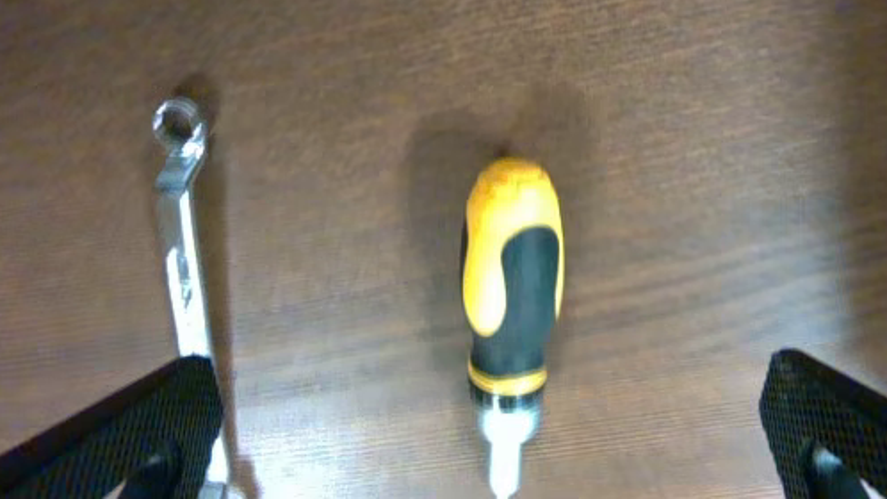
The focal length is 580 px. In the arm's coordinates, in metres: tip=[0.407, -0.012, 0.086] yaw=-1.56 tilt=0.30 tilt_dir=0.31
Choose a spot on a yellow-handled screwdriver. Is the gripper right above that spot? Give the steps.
Yellow-handled screwdriver: at (512, 234)
Where the gripper would land: (512, 265)
Offset right in the image ≈ 0.000 m
Offset up in the image ≈ 0.009 m
Image right, in the arm's axes = (cos(yaw), sin(yaw)) = (cos(-1.56), sin(-1.56)) = (0.011, -1.000)
Image up, in the arm's axes = (-sin(yaw), cos(yaw)) = (1.000, 0.011)
Move = offset right * image right + offset up * image up = 0.000 * (0.011, -1.000) + 0.009 * (1.000, 0.011) = (0.009, 0.000) m
Goal = tip + move = (0.407, -0.012) + (0.009, 0.000) = (0.416, -0.012) m
Length of the move = sqrt(0.009^2 + 0.000^2) = 0.009 m
Lined up (within 0.02 m)? 0.009 < 0.02, so yes
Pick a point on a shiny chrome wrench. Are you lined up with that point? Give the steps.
Shiny chrome wrench: at (179, 122)
Where the gripper would land: (512, 265)
Offset right in the image ≈ -0.110 m
Offset up in the image ≈ 0.036 m
Image right, in the arm's axes = (cos(yaw), sin(yaw)) = (cos(-1.56), sin(-1.56)) = (0.011, -1.000)
Image up, in the arm's axes = (-sin(yaw), cos(yaw)) = (1.000, 0.011)
Move = offset right * image right + offset up * image up = -0.110 * (0.011, -1.000) + 0.036 * (1.000, 0.011) = (0.035, 0.110) m
Goal = tip + move = (0.407, -0.012) + (0.035, 0.110) = (0.442, 0.098) m
Length of the move = sqrt(0.035^2 + 0.110^2) = 0.115 m
Lined up (within 0.02 m)? 0.115 >= 0.02, so no
